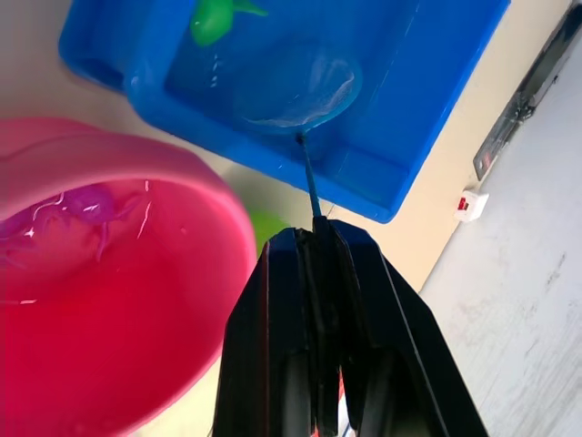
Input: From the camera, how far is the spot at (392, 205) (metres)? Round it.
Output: 0.23
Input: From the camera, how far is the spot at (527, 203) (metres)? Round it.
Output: 0.60
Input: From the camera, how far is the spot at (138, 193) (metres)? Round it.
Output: 0.16
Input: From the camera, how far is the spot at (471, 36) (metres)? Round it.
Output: 0.22
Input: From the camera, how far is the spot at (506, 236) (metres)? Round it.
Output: 0.61
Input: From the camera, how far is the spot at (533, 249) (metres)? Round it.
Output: 0.59
